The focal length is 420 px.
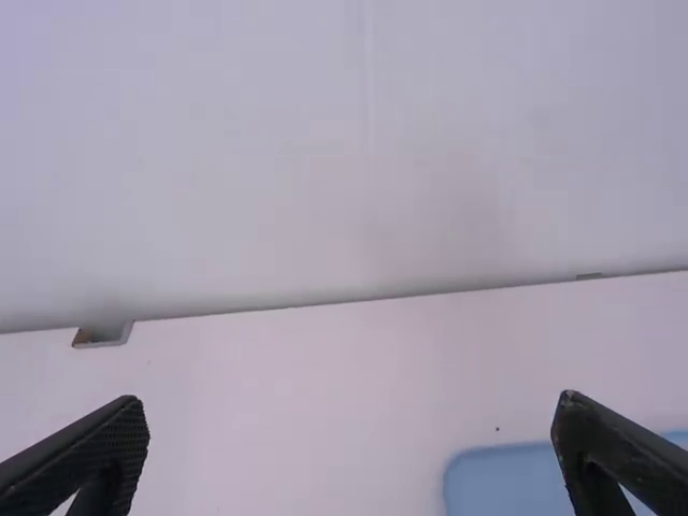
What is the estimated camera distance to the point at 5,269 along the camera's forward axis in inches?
17.87

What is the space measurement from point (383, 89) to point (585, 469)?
1.038 ft

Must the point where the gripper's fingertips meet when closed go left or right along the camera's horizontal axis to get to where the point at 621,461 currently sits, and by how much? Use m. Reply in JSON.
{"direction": "right", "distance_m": 0.047}

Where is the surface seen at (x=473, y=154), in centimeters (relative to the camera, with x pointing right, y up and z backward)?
(11.8, 10.0, -38.6)

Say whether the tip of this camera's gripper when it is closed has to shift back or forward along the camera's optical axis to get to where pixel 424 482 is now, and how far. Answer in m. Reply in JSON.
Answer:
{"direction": "forward", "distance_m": 0.252}

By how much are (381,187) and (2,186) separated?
350mm

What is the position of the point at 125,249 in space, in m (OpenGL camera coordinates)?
(-0.232, 0.014, -0.443)

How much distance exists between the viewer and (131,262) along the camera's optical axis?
455 mm

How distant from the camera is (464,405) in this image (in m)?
0.391

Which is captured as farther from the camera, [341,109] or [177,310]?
[177,310]

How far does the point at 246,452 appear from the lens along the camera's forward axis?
0.375 meters

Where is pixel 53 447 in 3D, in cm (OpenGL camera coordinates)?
(-4.8, -3.0, -6.9)

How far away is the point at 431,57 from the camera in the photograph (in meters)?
0.326

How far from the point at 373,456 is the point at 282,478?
0.080m

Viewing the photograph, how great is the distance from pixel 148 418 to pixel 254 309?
16.5cm

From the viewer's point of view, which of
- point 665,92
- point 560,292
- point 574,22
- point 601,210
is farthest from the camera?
point 560,292

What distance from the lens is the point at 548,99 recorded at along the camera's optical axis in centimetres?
35.4

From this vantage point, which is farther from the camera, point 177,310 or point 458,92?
point 177,310

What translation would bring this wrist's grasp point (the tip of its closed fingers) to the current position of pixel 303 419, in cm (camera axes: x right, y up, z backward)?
(-4.0, -11.1, -29.8)

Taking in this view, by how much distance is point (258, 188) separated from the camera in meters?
0.399

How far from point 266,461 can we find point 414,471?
0.422ft

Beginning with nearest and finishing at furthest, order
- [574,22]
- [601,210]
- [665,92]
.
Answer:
[574,22], [665,92], [601,210]

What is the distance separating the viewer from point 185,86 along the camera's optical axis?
1.087 feet

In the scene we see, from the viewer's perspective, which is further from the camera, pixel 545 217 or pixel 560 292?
pixel 560 292

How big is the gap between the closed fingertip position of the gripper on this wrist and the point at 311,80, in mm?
300

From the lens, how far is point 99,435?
0.255 ft

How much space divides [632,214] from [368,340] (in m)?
0.312
